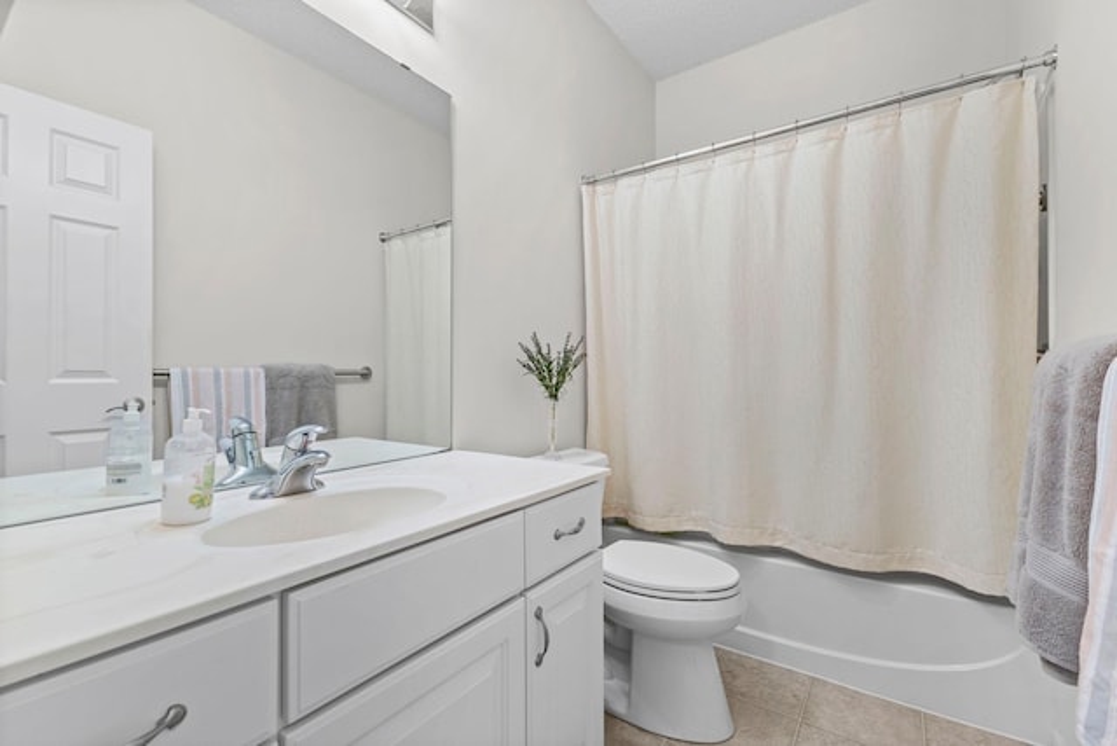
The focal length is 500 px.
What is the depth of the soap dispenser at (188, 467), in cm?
79.1
